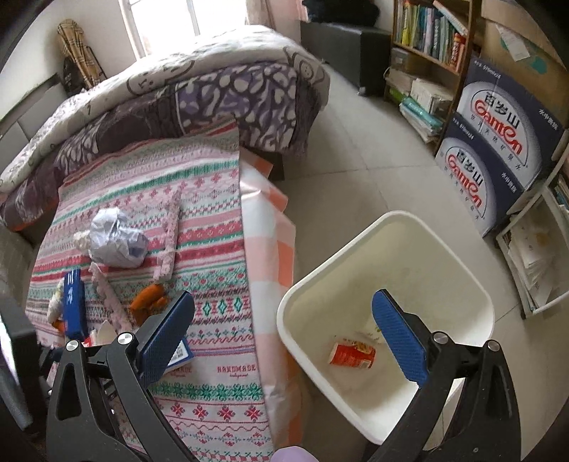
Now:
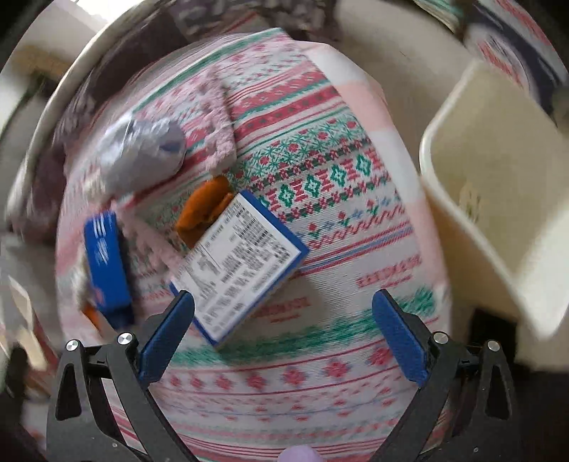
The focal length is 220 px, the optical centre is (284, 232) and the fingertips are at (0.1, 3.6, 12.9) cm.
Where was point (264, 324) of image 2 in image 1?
[167, 375]
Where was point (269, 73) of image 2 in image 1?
[212, 210]
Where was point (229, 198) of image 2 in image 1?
[162, 300]
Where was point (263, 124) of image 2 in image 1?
[193, 257]
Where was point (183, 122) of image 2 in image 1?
[150, 226]
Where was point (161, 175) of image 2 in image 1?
[128, 265]
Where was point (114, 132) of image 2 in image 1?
[104, 219]
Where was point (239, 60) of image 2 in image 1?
[199, 186]
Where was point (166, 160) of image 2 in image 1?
[132, 260]
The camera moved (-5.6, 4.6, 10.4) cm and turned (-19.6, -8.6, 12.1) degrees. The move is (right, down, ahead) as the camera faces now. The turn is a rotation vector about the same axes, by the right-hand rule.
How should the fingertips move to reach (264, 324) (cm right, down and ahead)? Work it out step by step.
Same point in image 1: (167, 375)
Lens distortion: too large to triangulate
Estimated depth ≈ 13.3 cm
Right of the camera ≈ -1.3 cm
Down from the camera ≈ 5.9 cm
Offset = (right, down, depth) − fingertips = (-1.3, 5.9, 13.3) − (0.1, 3.6, 12.9) = (-1.4, 2.3, 0.4) cm
Between the fingers? no
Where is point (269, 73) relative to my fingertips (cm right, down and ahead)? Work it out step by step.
Same point in image 1: (212, 210)
Lens distortion: too large to triangulate
Estimated depth ≈ 16.8 cm
Right of the camera ≈ -1.4 cm
Down from the camera ≈ -15.2 cm
Offset = (right, down, depth) − fingertips = (-1.4, -15.2, 16.8) − (0.1, 3.6, 12.9) = (-1.5, -18.8, 3.9) cm
Between the fingers? no
